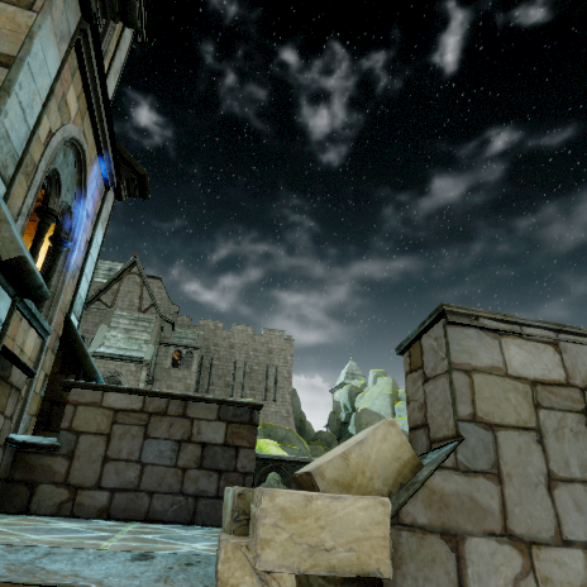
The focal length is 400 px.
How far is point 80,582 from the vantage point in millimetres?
1753

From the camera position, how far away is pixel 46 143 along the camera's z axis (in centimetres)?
550

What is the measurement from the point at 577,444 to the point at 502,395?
0.57 meters

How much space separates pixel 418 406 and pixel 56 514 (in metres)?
4.38

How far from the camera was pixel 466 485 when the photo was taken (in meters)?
2.38

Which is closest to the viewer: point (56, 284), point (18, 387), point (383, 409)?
point (18, 387)

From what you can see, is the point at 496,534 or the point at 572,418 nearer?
the point at 496,534

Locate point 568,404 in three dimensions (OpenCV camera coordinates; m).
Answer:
(1.85, 0.77, 2.83)

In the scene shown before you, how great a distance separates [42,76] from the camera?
5.03 m

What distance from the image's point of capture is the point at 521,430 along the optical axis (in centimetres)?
265

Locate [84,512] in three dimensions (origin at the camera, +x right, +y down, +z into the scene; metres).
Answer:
(-2.52, 2.65, 4.56)

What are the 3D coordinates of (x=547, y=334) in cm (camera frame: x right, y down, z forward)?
(183, 32, 305)

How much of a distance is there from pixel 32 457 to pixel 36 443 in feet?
0.55

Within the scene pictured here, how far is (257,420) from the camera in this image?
18.5 feet

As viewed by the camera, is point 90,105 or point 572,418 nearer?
point 572,418

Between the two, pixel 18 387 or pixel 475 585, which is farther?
pixel 18 387

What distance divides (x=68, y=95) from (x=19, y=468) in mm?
5314

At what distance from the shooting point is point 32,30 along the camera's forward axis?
468 centimetres

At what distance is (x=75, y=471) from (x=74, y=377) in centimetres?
265

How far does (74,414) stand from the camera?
5.01 meters

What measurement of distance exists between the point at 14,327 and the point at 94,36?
184 inches

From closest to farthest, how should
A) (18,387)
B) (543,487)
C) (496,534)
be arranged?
(496,534) < (543,487) < (18,387)

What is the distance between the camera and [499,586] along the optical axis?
2.17 metres
